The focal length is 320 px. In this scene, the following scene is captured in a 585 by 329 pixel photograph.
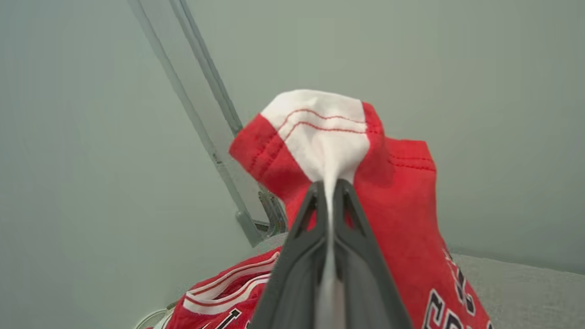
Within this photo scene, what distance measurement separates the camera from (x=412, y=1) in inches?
19.94

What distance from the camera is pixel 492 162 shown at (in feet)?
1.775

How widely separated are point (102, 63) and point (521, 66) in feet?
2.538

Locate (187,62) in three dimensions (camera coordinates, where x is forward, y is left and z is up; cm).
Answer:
(83.5, 26.9, 26.4)

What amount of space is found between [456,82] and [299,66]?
0.345 m

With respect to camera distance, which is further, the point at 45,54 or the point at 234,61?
the point at 234,61

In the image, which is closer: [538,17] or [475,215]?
[538,17]

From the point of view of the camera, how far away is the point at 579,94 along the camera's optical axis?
41.5 cm

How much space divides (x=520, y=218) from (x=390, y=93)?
13.46 inches

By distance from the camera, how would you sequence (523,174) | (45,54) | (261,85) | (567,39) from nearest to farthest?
(567,39) → (523,174) → (45,54) → (261,85)

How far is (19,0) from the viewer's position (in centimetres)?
56.8

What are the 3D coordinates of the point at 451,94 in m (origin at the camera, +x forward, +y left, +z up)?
(0.535, -0.282, 0.124)

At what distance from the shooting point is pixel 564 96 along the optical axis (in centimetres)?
42.8

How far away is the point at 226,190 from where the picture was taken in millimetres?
1017

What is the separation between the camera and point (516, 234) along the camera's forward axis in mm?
570

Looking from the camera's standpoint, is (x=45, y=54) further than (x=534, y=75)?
Yes

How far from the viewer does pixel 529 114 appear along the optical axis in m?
0.469

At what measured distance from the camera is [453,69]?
1.682 feet

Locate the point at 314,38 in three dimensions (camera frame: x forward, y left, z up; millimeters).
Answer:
(663, -48, 268)

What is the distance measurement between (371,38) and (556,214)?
0.459m

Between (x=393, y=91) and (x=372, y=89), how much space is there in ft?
0.151

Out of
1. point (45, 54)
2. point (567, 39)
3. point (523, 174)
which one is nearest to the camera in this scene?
point (567, 39)

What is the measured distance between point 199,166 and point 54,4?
47.4 cm
